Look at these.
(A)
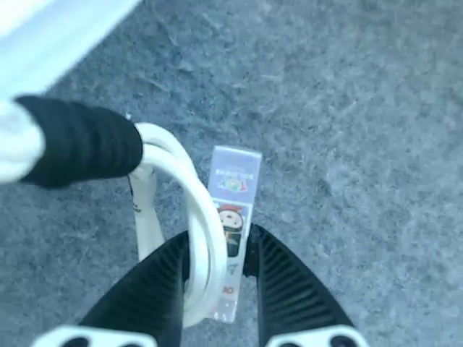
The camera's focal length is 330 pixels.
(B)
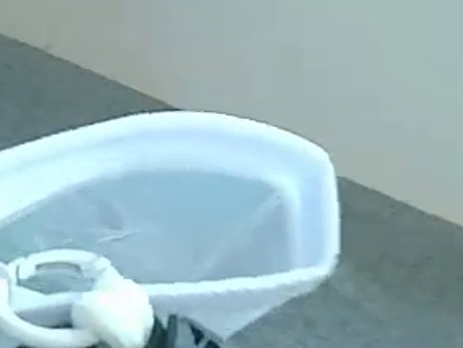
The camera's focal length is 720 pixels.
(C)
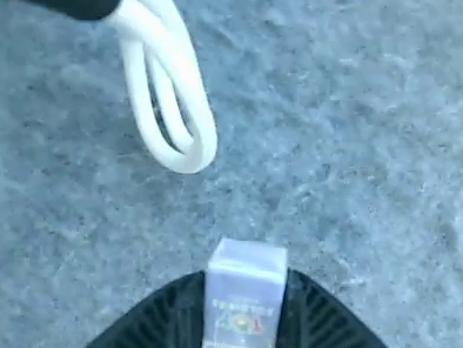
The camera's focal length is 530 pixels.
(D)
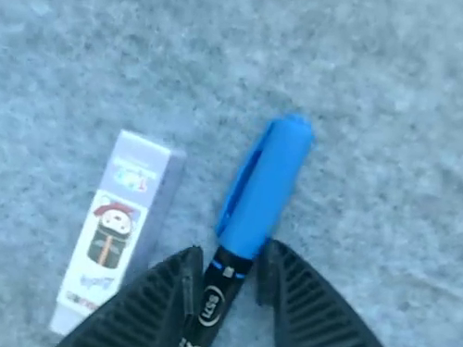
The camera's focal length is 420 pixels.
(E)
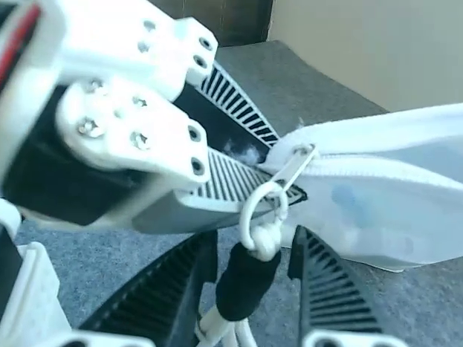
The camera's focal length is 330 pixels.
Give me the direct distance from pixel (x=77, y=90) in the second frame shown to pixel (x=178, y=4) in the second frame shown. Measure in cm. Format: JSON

{"value_cm": 10.1}

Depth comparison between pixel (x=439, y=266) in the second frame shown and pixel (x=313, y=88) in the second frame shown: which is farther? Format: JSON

{"value": "pixel (x=313, y=88) in the second frame shown"}

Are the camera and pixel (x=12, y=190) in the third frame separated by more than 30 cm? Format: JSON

{"value": false}

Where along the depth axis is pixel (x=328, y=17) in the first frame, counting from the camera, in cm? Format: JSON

{"value_cm": 16.6}

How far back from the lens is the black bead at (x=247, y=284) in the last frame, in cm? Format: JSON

{"value_cm": 11.8}

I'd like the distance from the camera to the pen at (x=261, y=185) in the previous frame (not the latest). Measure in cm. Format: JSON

{"value_cm": 12.7}

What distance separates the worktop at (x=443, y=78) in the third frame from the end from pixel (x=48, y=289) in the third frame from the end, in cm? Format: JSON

{"value_cm": 15.4}

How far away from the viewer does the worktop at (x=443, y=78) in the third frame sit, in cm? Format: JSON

{"value_cm": 18.1}

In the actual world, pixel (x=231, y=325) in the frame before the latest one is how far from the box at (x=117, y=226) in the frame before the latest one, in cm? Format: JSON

{"value_cm": 5.2}

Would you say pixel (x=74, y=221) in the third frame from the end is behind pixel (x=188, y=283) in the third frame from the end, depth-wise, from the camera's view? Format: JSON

{"value": true}

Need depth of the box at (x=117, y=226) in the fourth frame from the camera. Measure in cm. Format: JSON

{"value_cm": 12.7}

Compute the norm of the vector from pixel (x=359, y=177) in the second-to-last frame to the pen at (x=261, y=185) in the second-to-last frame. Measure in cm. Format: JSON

{"value_cm": 3.1}

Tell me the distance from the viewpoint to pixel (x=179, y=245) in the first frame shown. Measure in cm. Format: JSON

{"value_cm": 11.7}

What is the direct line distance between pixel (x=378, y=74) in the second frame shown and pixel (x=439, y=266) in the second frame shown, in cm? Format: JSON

{"value_cm": 12.9}

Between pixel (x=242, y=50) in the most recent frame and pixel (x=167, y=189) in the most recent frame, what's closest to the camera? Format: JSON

{"value": "pixel (x=167, y=189) in the most recent frame"}

